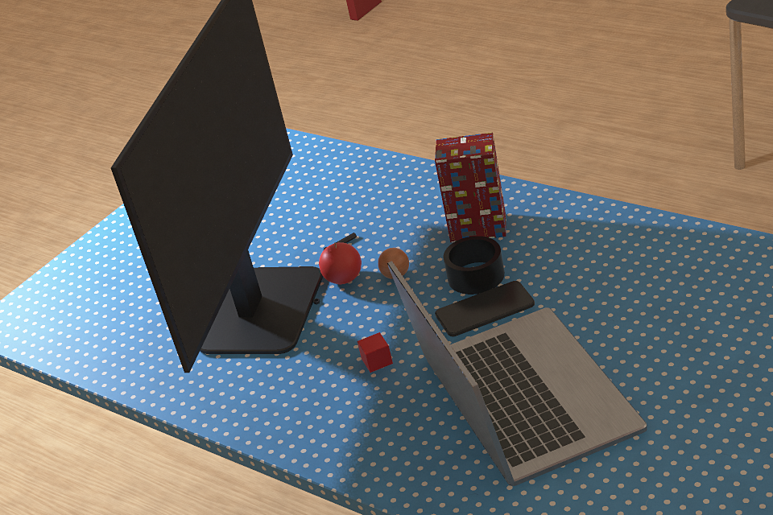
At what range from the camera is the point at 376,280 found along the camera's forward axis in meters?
2.232

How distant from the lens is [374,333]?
2.119 meters

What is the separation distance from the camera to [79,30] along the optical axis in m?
4.945

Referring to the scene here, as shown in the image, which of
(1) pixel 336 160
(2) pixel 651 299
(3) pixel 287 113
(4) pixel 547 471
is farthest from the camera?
(3) pixel 287 113

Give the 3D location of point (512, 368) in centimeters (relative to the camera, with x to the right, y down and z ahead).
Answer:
(18.6, 16.5, 197.2)

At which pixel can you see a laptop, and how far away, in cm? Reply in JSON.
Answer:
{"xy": [526, 390], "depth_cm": 192.9}

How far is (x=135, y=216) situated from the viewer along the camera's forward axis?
1773mm

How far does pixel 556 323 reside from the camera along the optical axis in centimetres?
203.9

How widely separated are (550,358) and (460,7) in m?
2.724

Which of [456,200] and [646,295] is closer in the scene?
[646,295]

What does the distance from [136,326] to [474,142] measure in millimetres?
646

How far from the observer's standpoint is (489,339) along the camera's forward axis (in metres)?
2.036

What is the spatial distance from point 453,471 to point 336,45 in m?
2.812

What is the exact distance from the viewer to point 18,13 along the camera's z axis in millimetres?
5182

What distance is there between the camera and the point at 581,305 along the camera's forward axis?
208.1 cm

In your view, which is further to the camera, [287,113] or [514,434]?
[287,113]

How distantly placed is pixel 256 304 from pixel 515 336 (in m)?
0.452

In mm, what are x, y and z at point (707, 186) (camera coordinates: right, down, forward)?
(823, -183, 3422)
